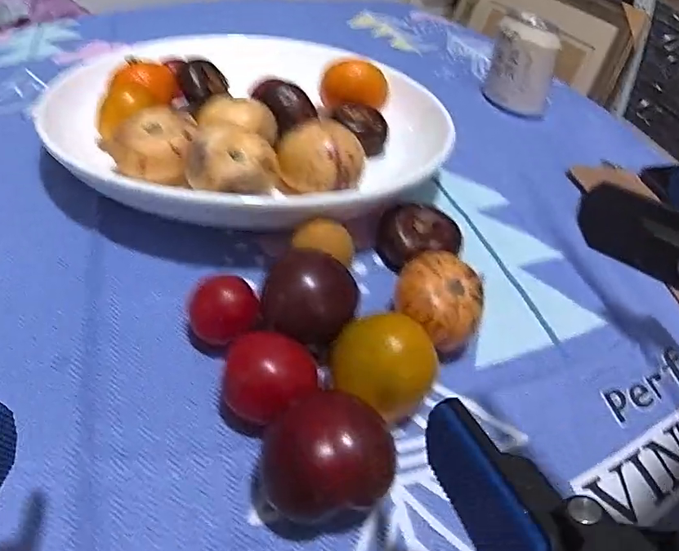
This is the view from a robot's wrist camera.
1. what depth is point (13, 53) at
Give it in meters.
Depth: 0.400 m.
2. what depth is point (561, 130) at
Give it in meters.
Depth: 0.432 m.
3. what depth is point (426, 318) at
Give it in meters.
Depth: 0.191 m.
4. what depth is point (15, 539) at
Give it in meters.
Depth: 0.114 m.
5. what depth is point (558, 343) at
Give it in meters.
Depth: 0.225 m.
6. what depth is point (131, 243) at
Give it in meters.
Depth: 0.224 m.
